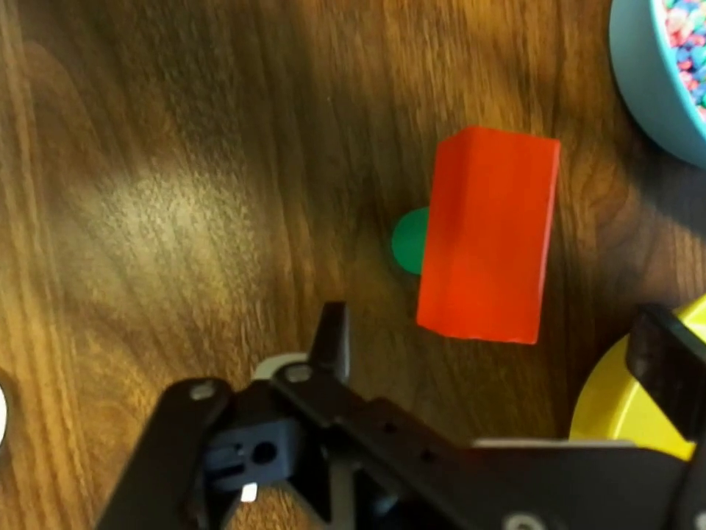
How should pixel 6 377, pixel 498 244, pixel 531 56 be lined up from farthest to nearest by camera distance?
pixel 531 56 > pixel 6 377 > pixel 498 244

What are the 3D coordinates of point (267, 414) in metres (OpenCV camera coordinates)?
(-0.018, 0.031, 0.113)

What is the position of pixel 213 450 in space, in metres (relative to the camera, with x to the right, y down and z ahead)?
(-0.025, 0.033, 0.097)

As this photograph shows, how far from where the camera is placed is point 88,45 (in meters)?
0.213

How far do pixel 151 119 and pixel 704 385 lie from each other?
0.206 meters

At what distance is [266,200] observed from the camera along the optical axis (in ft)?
0.744

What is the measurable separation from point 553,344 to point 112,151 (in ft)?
0.686

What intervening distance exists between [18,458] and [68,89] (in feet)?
0.464

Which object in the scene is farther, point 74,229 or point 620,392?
point 74,229

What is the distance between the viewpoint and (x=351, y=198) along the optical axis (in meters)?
0.233

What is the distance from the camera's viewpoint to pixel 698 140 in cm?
19.6

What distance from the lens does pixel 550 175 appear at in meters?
0.150

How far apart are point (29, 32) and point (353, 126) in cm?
12.6

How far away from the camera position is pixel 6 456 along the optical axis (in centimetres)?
21.2

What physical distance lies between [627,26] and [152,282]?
22.1cm

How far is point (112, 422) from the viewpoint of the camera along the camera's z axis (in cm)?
21.8

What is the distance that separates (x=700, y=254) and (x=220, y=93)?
0.802ft

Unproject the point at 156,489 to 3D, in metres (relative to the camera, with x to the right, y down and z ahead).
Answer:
(-0.030, 0.035, 0.086)

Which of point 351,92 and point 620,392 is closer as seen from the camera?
point 620,392

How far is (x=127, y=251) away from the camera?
0.715ft

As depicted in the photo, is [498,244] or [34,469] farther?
[34,469]

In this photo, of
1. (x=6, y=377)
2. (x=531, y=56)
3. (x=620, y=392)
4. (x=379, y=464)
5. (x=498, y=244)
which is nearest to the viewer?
(x=379, y=464)

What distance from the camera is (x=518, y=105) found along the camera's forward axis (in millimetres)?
246
